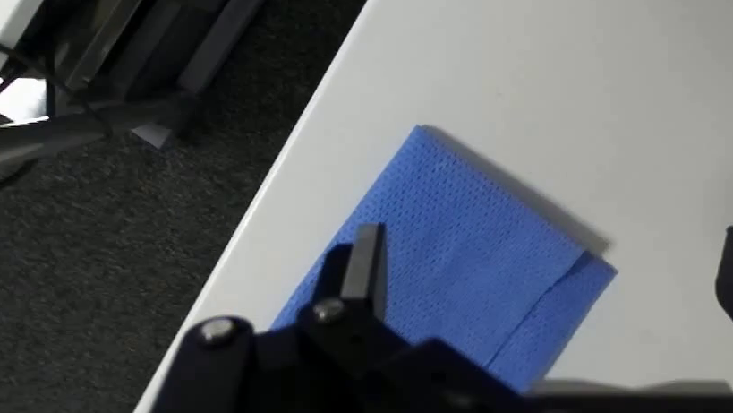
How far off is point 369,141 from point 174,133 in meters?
0.98

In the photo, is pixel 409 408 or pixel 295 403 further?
pixel 295 403

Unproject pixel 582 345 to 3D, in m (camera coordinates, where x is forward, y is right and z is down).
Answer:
(0.354, 0.119, 0.077)

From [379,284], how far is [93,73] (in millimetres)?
1015

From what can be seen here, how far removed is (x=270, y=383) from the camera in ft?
0.37

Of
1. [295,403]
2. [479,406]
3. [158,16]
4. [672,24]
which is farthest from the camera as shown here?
[158,16]

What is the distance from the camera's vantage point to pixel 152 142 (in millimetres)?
1216

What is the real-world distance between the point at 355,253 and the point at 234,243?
0.22m

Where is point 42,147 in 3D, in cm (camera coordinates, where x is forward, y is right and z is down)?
(72.0, -33.2, -6.2)

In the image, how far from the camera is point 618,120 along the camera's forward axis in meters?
0.33

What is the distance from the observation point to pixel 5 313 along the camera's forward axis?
135.4cm

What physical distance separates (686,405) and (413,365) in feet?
0.14

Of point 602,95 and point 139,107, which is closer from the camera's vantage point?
point 602,95

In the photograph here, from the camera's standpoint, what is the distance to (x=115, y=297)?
1342 mm

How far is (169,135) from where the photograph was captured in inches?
48.07

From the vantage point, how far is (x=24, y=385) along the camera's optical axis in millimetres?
1388

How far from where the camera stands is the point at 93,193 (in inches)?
50.95

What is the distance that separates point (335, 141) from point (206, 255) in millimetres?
1033

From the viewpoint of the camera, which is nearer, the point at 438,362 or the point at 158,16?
the point at 438,362

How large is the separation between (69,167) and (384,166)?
1.10 m

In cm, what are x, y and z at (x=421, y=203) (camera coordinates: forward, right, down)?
(32.6, 2.8, -0.1)

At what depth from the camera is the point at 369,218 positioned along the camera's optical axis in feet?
1.08

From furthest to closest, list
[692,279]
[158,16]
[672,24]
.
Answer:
[158,16] → [692,279] → [672,24]
